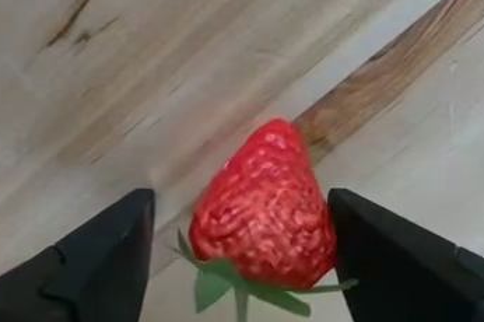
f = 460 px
Operator: How wide do my fingers need to spread to hold the glossy red strawberry at (260,226)? Give it in centimetres.
Robot: Somewhere near 2.8cm.
Operator: From this vantage point, how far off is the glossy red strawberry at (260,226)? Give it in centimetres.
Robot: Around 8.8cm.
